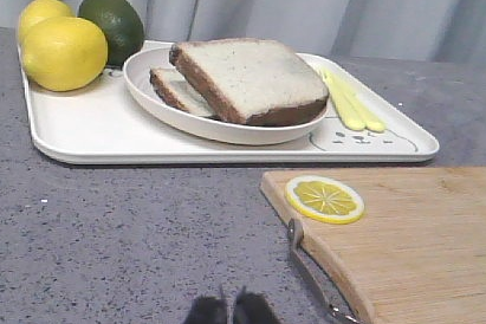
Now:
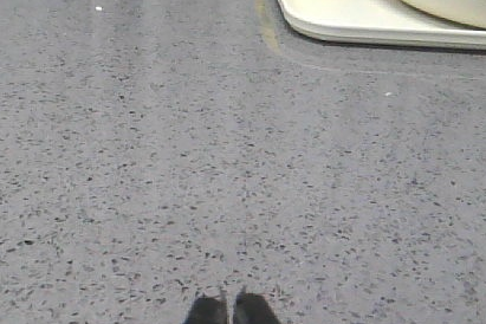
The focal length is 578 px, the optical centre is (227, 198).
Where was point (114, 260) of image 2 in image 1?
out of view
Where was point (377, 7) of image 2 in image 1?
[127, 116]
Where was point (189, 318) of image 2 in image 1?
on the gripper
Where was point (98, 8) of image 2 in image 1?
out of view
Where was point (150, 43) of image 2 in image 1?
out of view
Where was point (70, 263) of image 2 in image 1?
out of view
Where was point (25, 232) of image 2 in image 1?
out of view
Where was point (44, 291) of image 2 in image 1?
out of view
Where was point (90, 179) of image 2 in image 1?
out of view
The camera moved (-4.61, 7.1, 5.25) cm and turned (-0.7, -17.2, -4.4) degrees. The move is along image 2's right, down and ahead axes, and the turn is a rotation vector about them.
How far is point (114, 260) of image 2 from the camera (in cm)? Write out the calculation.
Match in image 1: out of view, so can't triangulate
Depth by eye ≈ 19.6 cm
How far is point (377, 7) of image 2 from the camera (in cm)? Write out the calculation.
Match in image 1: (127, 116)
Lens distortion: small
With the camera's turn undone = (127, 116) rotated by (0.7, 17.2, 4.4) degrees = (309, 108)
Parallax in y = 108 − 7 = 101 px
Pixels from centre = 108 − 198 = -90 px
Depth = (focal length × move down − pixels from centre × move ahead) ÷ parallax = (578 × 7.1 − (-90) × 5.25) ÷ 101 = (4103.8 − (-472.5)) ÷ 101 = 4576.3 ÷ 101 = 45.3 cm
